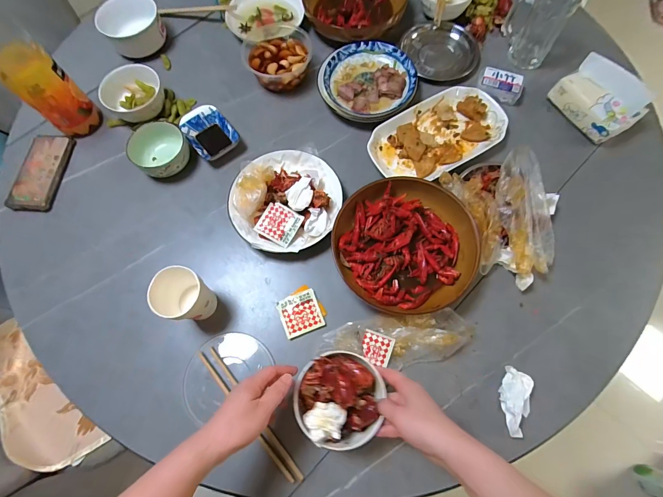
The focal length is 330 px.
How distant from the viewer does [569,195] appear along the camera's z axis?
635 millimetres

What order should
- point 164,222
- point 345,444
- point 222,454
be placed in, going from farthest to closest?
point 164,222 → point 345,444 → point 222,454

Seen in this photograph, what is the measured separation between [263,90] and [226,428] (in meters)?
0.654

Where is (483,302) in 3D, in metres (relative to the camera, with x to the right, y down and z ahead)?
(0.257, 0.091, 0.564)

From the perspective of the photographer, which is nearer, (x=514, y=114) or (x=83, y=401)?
(x=83, y=401)

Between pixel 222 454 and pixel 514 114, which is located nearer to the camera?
pixel 222 454

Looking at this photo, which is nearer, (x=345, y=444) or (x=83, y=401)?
(x=345, y=444)

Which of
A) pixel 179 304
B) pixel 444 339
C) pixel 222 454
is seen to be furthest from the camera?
pixel 179 304

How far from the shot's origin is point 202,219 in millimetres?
631

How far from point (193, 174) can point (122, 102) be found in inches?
8.90

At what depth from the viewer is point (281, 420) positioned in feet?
1.649

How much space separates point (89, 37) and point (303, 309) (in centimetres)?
86.2

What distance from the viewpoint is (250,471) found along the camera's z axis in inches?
19.39

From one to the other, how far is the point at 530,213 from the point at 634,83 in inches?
13.51

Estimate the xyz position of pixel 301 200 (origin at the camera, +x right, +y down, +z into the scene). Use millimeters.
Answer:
(-52, -82, 572)

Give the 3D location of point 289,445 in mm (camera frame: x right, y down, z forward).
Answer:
(-62, 292, 494)

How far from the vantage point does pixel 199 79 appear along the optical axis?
0.751 metres

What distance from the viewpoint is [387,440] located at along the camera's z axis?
494 mm

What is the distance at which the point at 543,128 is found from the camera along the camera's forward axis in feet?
2.289

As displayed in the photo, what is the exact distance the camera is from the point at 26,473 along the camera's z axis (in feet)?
2.501

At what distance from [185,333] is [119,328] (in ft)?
0.385

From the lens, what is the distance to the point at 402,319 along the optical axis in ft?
1.754

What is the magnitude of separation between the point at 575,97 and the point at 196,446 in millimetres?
846
